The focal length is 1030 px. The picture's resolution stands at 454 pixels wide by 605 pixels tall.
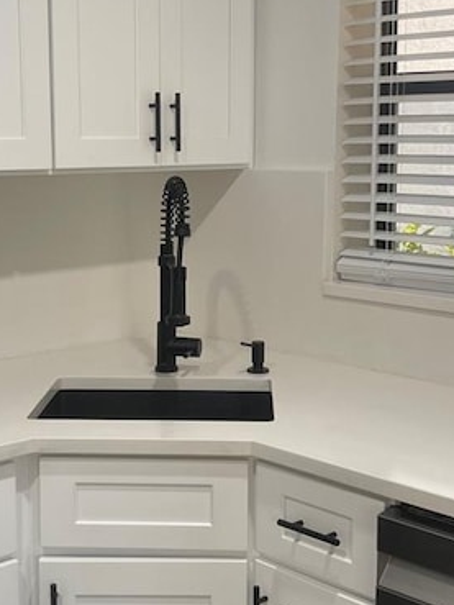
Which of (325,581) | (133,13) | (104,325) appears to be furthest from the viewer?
(104,325)

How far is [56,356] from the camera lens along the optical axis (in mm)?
2668

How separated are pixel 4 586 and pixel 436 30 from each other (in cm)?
155

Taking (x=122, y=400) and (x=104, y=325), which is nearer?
(x=122, y=400)

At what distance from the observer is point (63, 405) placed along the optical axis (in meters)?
2.42

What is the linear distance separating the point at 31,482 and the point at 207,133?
1.02 meters

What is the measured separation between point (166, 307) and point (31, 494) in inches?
24.3

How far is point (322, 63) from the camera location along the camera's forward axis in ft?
8.44

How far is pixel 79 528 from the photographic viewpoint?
2023mm

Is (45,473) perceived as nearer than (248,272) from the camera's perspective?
Yes

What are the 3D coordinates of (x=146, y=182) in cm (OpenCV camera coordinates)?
(-23, -34, 289)

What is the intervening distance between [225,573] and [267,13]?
1.44 m

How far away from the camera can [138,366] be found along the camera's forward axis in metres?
2.55

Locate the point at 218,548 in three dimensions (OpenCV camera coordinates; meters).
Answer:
(-0.02, 0.48, 2.03)

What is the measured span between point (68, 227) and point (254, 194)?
510mm

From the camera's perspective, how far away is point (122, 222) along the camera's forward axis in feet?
9.44

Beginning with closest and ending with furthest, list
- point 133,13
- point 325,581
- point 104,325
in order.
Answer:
point 325,581, point 133,13, point 104,325

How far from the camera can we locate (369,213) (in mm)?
2562

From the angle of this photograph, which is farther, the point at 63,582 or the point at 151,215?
the point at 151,215

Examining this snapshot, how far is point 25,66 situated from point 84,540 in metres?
1.01

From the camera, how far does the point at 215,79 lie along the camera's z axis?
258 centimetres

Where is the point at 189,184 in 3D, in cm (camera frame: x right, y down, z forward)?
(-11, -33, 287)

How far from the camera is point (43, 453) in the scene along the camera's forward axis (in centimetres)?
199
